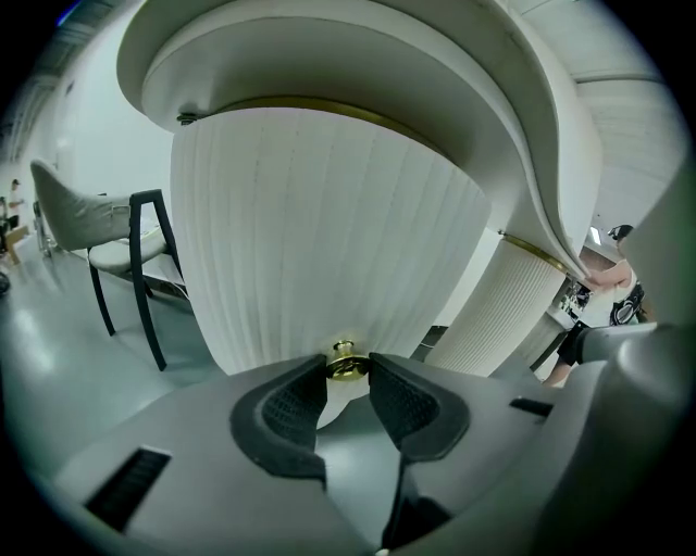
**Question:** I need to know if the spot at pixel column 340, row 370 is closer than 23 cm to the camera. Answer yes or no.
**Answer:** Yes.

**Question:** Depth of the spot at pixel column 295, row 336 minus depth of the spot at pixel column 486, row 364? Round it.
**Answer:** Approx. -39 cm.

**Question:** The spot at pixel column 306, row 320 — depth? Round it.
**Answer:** Approx. 10 cm.

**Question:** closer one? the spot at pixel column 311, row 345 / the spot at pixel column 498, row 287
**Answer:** The spot at pixel column 311, row 345.

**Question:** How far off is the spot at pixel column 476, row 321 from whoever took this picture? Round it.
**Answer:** Approx. 52 cm.

